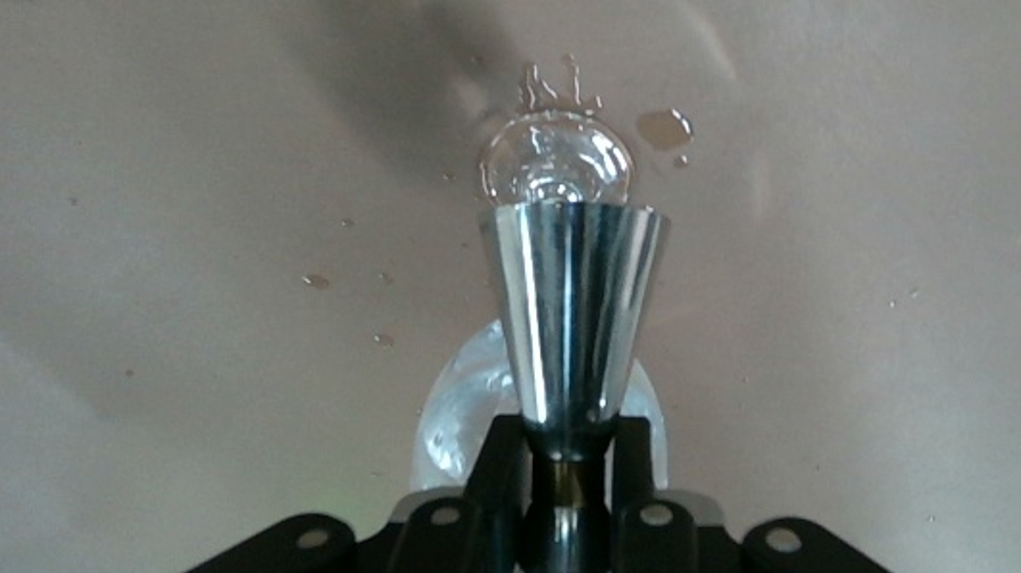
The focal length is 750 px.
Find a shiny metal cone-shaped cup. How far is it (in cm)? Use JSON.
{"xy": [568, 262], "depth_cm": 14.7}
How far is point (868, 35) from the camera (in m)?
0.298
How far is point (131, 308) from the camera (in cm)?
38.2
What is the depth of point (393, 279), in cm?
37.6
